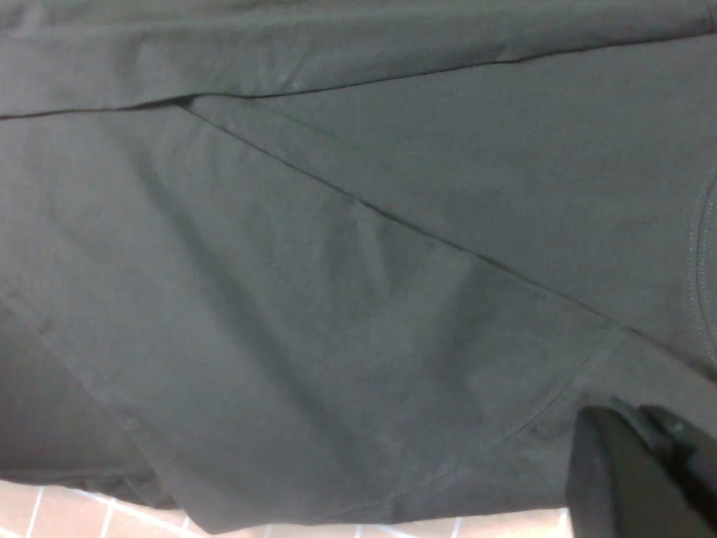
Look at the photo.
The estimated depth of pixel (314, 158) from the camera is thirty-eight centimetres.
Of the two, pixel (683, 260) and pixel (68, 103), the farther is pixel (68, 103).
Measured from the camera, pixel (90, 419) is forty centimetres away.
